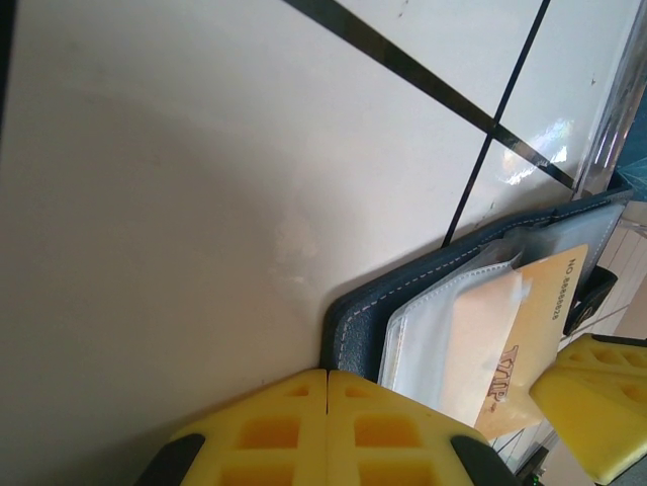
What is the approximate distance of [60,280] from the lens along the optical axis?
1.84 inches

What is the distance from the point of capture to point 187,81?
0.047 metres

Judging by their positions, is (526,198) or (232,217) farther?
(526,198)

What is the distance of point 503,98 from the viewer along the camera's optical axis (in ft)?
0.329

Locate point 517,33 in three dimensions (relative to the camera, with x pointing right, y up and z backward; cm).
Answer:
(4.6, 4.9, -9.2)

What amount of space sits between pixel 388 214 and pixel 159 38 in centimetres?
5.6

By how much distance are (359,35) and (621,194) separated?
159 millimetres

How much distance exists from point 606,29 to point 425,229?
96 mm

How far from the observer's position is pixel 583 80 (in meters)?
0.132

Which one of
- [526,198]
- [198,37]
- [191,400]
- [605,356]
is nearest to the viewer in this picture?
[198,37]

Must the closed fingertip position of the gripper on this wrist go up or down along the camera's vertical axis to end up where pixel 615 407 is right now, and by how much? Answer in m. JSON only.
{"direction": "down", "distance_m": 0.022}

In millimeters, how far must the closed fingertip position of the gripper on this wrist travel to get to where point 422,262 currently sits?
39

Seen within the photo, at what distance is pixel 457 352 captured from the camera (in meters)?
0.115

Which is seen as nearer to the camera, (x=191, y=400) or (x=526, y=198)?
(x=191, y=400)

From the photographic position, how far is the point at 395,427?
0.071 m

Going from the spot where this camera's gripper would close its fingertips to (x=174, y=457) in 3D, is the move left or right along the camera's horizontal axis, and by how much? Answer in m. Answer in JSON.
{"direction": "left", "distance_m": 0.023}

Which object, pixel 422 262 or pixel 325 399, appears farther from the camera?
pixel 422 262

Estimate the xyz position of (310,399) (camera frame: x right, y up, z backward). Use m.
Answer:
(-0.002, -0.029, -0.076)

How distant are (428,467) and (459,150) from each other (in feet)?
0.226

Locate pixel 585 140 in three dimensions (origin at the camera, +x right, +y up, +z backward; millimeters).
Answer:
(105, 42, -157)

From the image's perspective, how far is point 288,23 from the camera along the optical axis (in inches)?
2.09

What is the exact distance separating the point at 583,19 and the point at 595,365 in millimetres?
123

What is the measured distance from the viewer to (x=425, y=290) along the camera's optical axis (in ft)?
0.315

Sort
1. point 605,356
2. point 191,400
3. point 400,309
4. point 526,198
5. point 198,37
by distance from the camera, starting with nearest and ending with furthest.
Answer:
point 198,37
point 191,400
point 400,309
point 526,198
point 605,356

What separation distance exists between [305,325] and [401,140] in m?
0.042

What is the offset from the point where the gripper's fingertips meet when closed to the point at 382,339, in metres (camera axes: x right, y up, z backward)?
(0.013, 0.012, -0.001)

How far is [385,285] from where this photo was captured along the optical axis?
91mm
